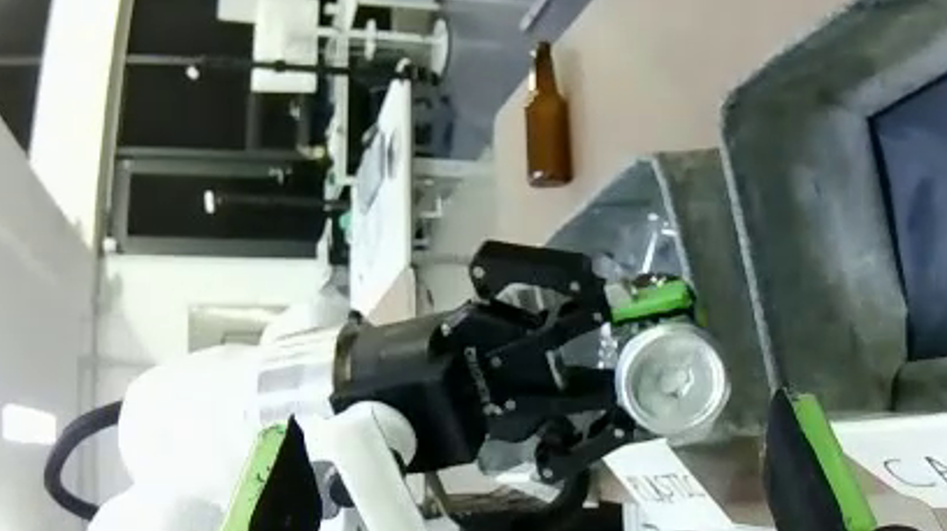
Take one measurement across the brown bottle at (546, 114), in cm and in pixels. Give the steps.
True size ≈ 19.4 cm
Edge pixels: (542, 42), (551, 186)
Size in the image = √((551 − 542)² + (186 − 42)²) = 144 px
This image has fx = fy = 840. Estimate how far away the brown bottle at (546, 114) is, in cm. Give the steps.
Depth = focal length × true size / size in the image = 840 × 19.4 / 144 = 113.2 cm
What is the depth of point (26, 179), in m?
3.84
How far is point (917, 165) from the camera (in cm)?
48.3
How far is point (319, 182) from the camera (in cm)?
525.9
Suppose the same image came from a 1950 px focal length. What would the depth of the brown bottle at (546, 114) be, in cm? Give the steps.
Depth = focal length × true size / size in the image = 1950 × 19.4 / 144 = 262.7 cm
